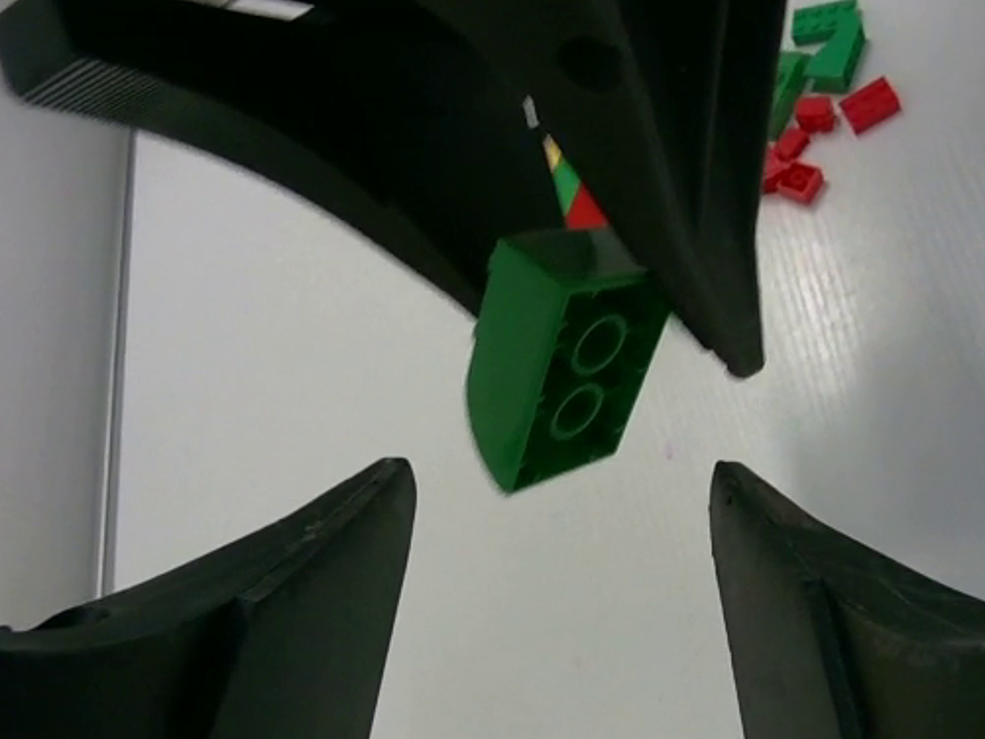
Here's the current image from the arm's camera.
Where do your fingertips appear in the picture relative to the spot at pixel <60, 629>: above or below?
Above.

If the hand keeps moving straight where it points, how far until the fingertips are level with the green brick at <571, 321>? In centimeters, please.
1.5 cm.

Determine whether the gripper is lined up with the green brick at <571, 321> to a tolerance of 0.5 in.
No.

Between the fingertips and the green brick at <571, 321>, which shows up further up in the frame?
The green brick at <571, 321>.

